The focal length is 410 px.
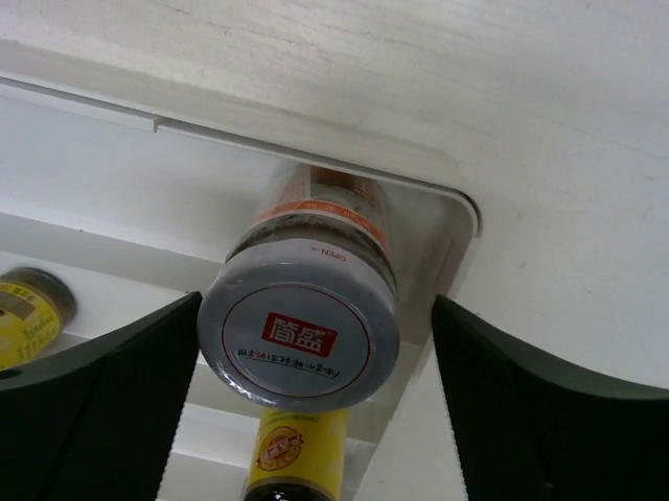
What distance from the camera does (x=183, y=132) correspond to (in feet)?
0.50

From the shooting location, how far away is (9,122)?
19.2cm

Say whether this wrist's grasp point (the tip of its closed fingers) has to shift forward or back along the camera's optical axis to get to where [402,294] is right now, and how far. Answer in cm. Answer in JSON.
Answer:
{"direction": "forward", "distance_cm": 7.6}

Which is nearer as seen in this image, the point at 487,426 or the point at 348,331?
the point at 487,426

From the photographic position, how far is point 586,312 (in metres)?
0.23

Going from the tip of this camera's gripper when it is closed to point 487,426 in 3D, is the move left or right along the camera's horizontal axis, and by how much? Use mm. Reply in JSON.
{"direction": "right", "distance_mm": 42}

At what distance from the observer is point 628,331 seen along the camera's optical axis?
22.9 cm

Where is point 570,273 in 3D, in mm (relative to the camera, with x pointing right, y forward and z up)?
(124, 215, -9)

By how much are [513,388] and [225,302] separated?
3.03 inches

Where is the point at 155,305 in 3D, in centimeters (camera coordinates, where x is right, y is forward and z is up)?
(-10.6, 24.2, -2.9)

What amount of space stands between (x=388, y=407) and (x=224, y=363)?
0.499 feet

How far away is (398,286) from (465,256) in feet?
0.20

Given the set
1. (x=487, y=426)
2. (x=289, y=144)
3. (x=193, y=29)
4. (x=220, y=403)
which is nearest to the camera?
(x=487, y=426)

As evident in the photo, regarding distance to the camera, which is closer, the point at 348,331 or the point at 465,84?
the point at 348,331

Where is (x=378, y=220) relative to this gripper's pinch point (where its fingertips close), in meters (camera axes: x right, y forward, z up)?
(0.023, 0.003, 0.030)

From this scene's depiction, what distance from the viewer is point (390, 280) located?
126 millimetres

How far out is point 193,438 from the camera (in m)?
0.30

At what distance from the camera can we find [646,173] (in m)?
0.19

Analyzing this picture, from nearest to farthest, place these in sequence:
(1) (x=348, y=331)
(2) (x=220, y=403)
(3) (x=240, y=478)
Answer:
(1) (x=348, y=331) → (2) (x=220, y=403) → (3) (x=240, y=478)

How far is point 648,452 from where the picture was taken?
5.1 centimetres

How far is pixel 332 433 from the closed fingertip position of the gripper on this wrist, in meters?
0.06

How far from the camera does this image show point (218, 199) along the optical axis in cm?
20.4

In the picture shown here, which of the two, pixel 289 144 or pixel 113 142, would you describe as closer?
pixel 289 144

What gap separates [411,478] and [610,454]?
0.958 feet

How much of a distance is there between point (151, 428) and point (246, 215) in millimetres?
120

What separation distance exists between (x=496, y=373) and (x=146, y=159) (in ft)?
0.59

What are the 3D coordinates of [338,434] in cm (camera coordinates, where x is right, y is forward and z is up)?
(0.1, 17.2, -7.5)
